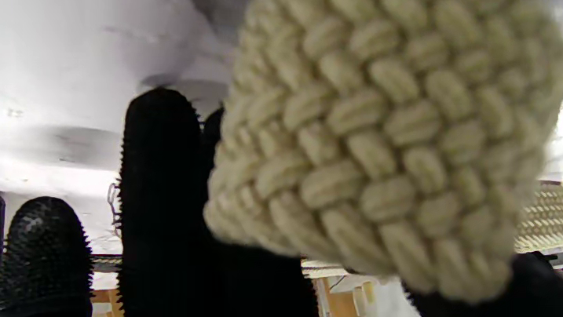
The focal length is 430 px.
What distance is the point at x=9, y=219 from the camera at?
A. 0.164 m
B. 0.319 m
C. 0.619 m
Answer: A.
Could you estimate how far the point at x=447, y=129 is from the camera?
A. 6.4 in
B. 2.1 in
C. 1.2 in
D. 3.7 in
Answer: B.
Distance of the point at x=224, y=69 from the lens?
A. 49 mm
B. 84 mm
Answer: B.
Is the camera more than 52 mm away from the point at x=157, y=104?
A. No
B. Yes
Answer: B.
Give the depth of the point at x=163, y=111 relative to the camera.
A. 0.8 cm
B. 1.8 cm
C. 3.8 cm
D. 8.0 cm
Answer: D.
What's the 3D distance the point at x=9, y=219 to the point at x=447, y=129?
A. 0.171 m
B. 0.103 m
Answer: A.
